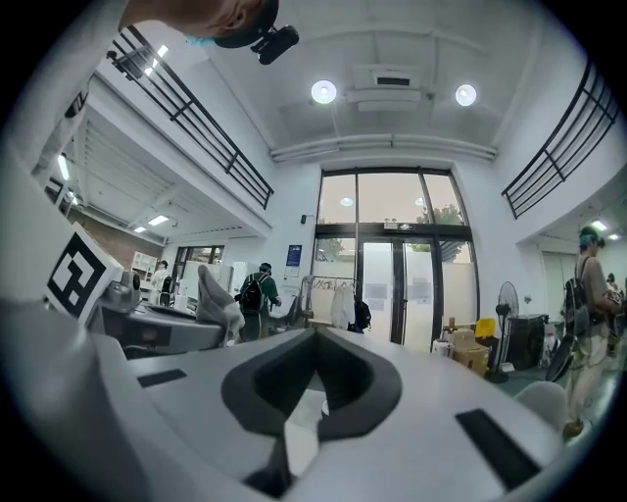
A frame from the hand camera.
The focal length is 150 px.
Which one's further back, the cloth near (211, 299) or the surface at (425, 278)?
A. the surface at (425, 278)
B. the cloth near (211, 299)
A
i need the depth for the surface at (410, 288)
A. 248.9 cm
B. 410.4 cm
A
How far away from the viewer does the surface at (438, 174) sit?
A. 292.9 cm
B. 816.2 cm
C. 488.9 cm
A
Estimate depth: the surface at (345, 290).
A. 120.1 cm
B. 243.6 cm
B
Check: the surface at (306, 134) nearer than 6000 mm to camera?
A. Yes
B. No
A
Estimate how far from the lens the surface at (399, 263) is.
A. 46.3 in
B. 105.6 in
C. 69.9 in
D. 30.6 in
B
